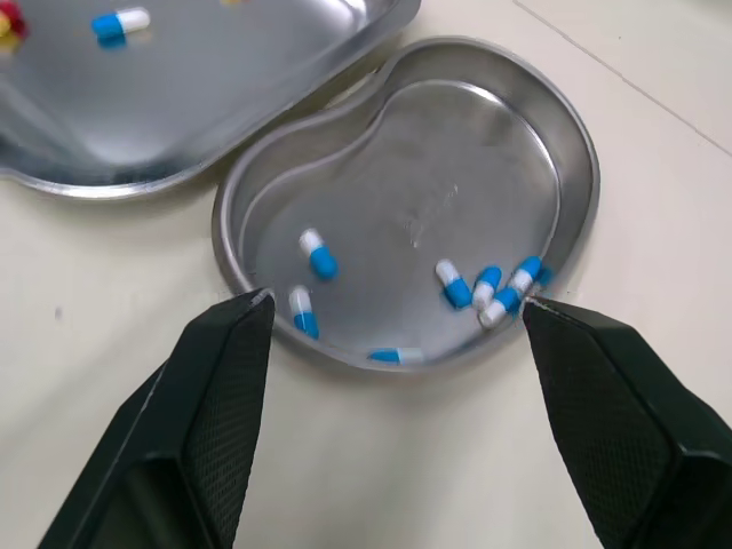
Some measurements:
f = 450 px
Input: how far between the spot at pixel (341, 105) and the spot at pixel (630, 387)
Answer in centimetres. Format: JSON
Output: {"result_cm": 15.6}
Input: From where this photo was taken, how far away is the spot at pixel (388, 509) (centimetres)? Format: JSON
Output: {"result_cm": 13.7}
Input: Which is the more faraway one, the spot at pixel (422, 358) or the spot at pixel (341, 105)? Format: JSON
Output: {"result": "spot at pixel (341, 105)"}
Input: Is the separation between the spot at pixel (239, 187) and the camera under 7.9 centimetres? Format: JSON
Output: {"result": false}
